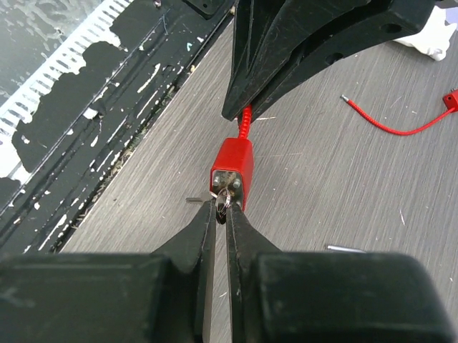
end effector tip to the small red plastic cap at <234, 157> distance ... 28 mm
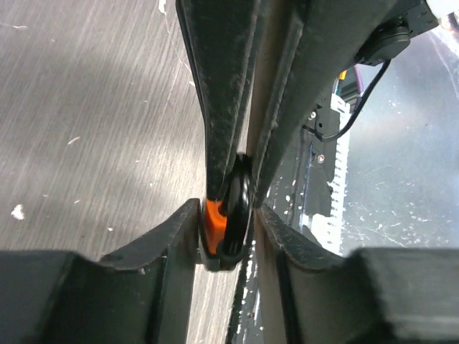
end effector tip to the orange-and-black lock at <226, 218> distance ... 58 mm
